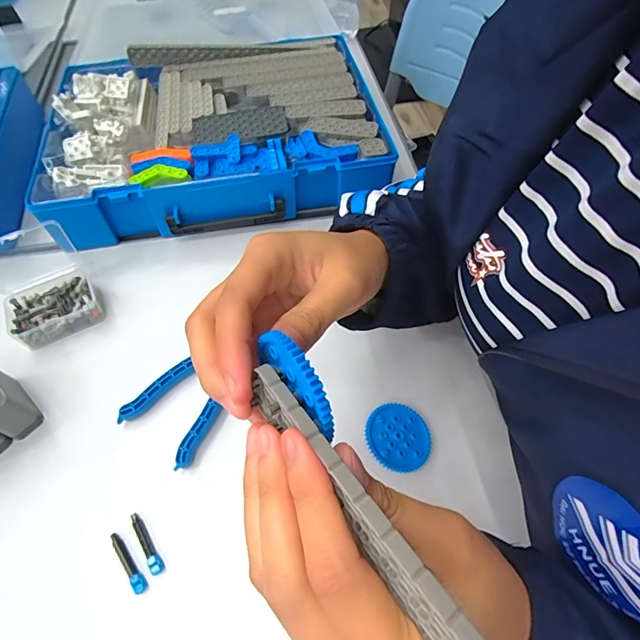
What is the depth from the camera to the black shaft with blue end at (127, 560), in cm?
28.2
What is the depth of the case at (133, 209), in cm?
49.4
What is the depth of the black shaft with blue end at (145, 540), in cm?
29.1
